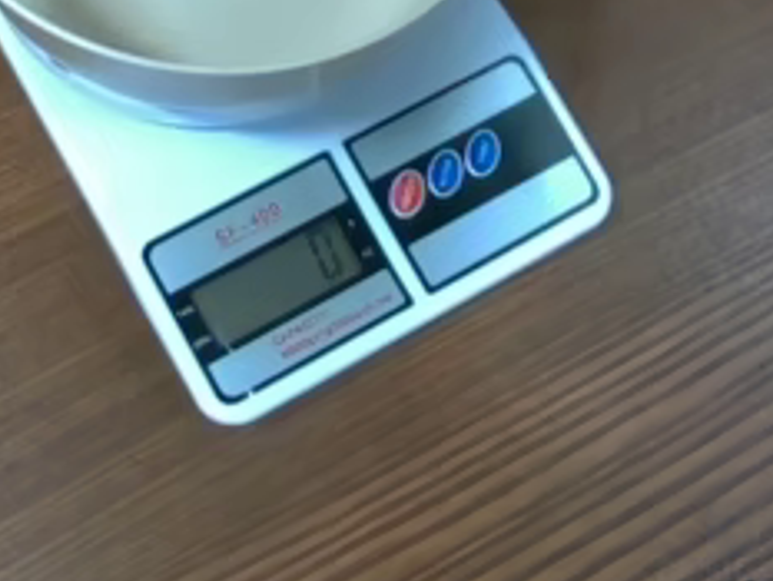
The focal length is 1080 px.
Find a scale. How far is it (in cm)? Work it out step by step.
Pixel: (313, 230)
Opposite edges: (101, 224), (501, 8)
Apparent span = sqrt((501 - 101)**2 + (224 - 8)**2) = 455 px
True span ~ 14.9 cm
Depth = focal length * true span / apparent span = 1080 * 14.9 / 455 = 35.4 cm
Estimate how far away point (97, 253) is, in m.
0.350
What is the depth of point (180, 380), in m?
0.340
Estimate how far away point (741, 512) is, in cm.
33.8
